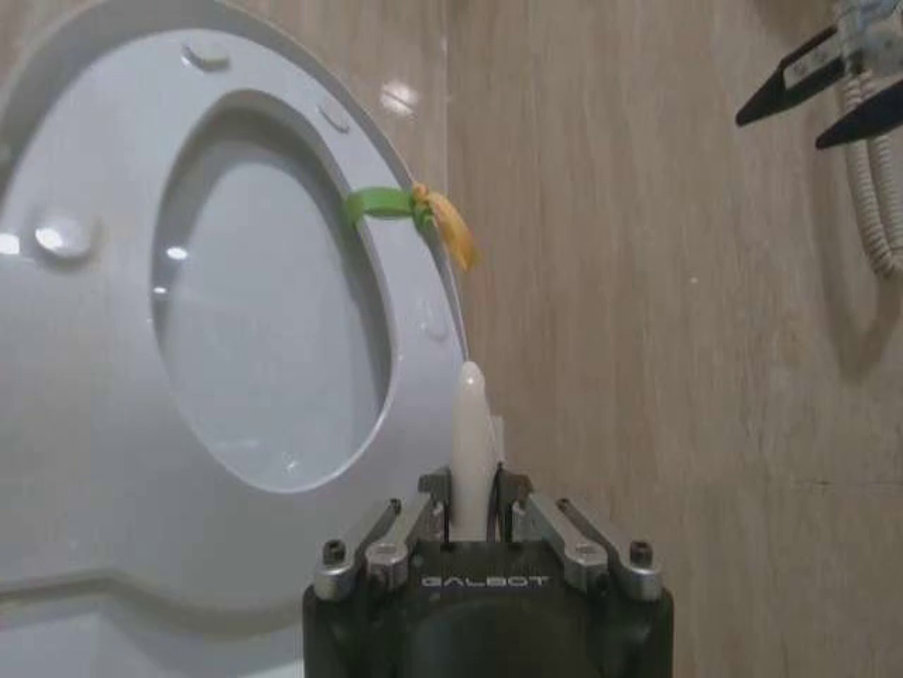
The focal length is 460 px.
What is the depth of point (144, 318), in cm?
30.1
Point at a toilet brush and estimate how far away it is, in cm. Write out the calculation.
Position in the image: (471, 437)
Opposite edges: (452, 451), (499, 452)
Span in the image = √((499 - 452)² + (452 - 451)²) = 47 px
Actual span ≈ 2.1 cm
Depth = focal length × actual span / span in the image = 460 × 2.1 / 47 = 20.6 cm
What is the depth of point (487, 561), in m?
0.129
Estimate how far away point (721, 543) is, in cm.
55.2
